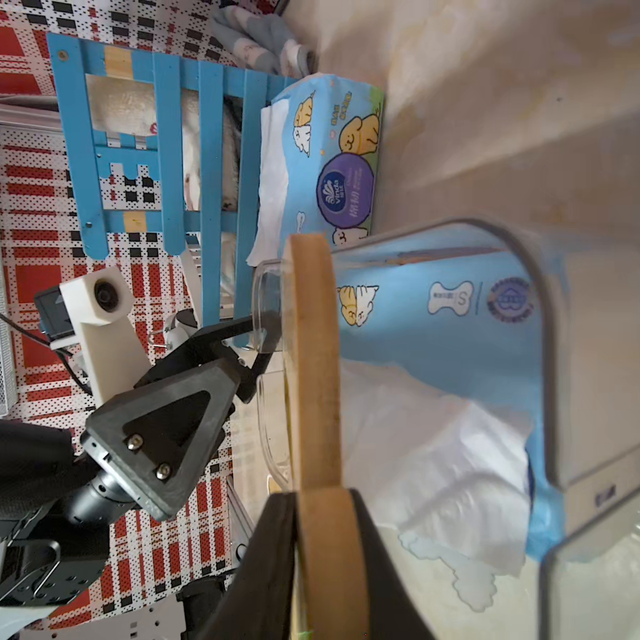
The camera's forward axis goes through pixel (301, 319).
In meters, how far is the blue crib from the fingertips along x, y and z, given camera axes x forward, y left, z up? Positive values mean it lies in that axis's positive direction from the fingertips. (0.211, 0.118, 0.242)
